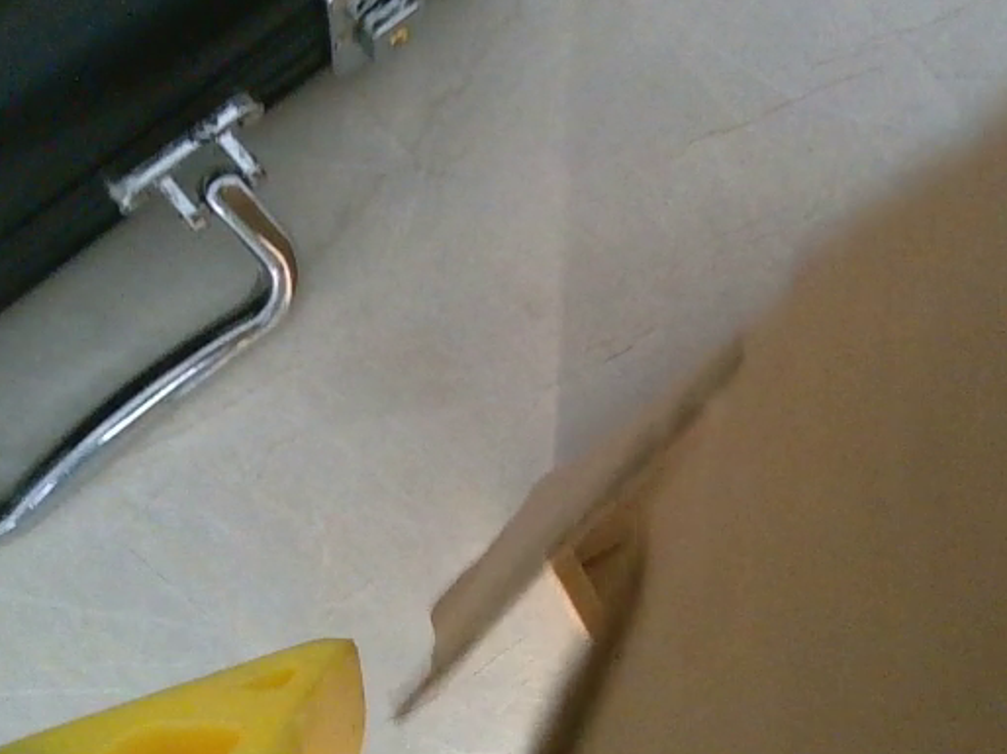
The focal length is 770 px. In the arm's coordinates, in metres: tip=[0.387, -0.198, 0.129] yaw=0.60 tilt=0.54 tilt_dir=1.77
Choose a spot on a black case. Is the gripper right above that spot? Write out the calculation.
Black case: at (93, 55)
Where the gripper would land: (439, 544)
Gap right in the image ~ -0.062 m
Gap up in the image ~ 0.090 m
Image right, in the arm's axes = (cos(yaw), sin(yaw)) = (cos(0.60), sin(0.60)) = (0.825, 0.565)
Image up, in the arm's axes = (-sin(yaw), cos(yaw)) = (-0.565, 0.825)
Move = gap right * image right + gap up * image up = -0.062 * (0.825, 0.565) + 0.090 * (-0.565, 0.825) = (-0.102, 0.039) m
Target = tip + move = (0.387, -0.198) + (-0.102, 0.039) = (0.285, -0.159) m
Distance to move = sqrt((-0.102)**2 + 0.039**2) = 0.109 m
Lined up (within 0.02 m)? 0.109 >= 0.02, so no
